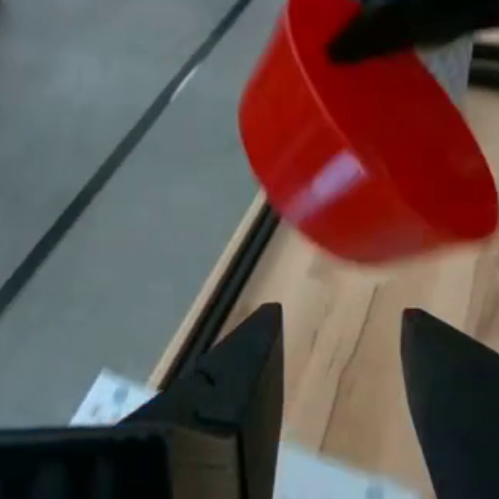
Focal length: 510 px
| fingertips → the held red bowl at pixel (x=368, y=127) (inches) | 6 |
